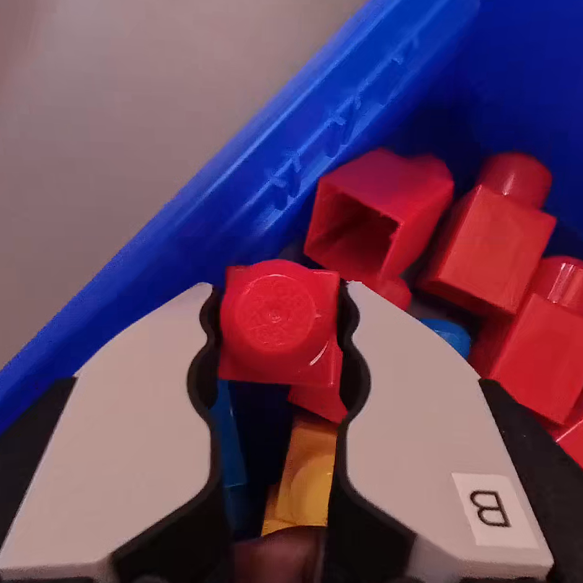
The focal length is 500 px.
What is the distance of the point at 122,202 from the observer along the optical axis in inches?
8.34

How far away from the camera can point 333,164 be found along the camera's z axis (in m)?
0.168

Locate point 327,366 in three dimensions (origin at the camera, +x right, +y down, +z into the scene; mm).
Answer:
(9, 20, 127)

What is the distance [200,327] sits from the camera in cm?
10.7

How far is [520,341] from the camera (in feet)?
0.578

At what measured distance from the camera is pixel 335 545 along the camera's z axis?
0.075 meters

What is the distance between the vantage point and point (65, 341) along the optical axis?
4.24 inches

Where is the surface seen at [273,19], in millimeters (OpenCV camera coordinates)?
(-8, -114, 219)

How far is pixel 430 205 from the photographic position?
16.3 centimetres

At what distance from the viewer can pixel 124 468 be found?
0.241ft

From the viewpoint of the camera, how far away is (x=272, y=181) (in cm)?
13.3
